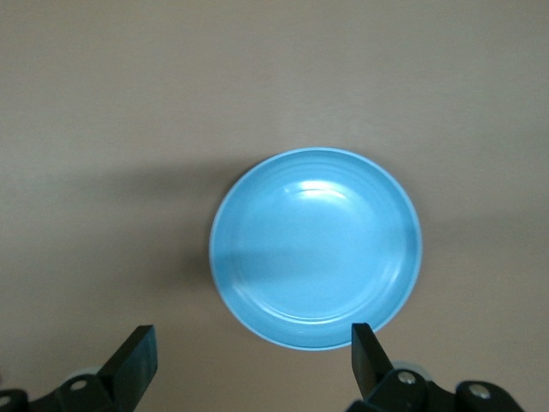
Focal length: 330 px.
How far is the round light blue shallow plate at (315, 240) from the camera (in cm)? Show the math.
True size ≈ 19.6 cm
Opposite edges: (209, 248), (420, 248)
Apparent size = 420 − 209 = 211 px
Distance = focal length × true size ÷ apparent size = 330 × 19.6 ÷ 211 = 30.7 cm
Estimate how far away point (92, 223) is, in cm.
32.9
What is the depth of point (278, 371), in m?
0.353
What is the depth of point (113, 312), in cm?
34.3
